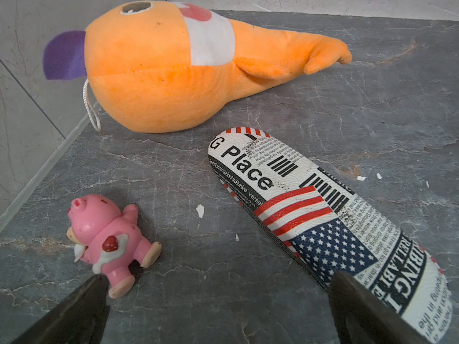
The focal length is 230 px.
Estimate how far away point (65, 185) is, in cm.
19.5
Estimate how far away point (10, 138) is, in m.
0.24
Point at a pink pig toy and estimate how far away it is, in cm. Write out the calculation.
Location: (103, 232)
Edges: (73, 200), (132, 260)
Size in pixels = sqrt((132 - 73)^2 + (260 - 200)^2) = 84 px
Physical size ≈ 5.1 cm
Depth = focal length * physical size / size in pixels = 230 * 5.1 / 84 = 14.0 cm
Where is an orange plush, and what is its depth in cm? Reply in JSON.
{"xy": [166, 59], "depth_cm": 14.9}
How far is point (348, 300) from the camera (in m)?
0.08
